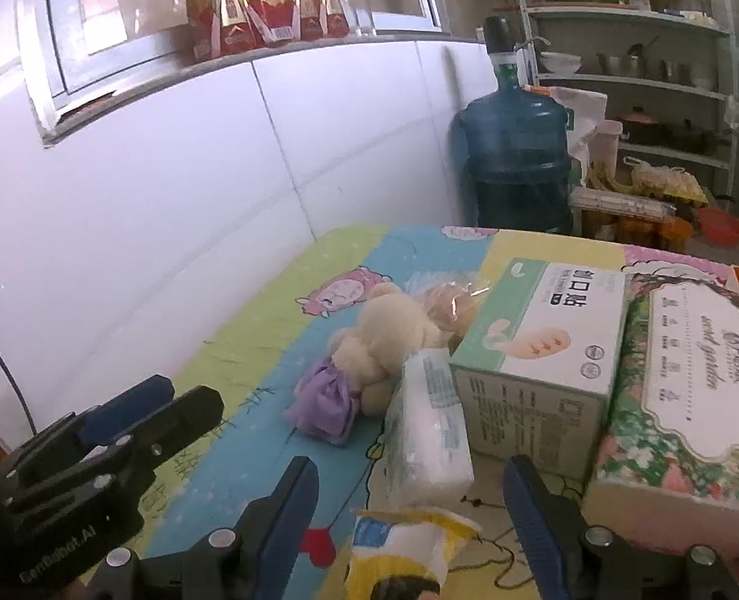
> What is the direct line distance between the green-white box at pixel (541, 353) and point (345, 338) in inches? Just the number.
4.7
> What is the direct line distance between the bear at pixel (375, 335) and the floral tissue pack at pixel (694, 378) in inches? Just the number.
6.3
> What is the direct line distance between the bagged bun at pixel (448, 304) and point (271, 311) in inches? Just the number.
7.8
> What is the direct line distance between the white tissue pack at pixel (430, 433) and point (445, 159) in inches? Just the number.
31.1
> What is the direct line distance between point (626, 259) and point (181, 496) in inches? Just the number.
15.7
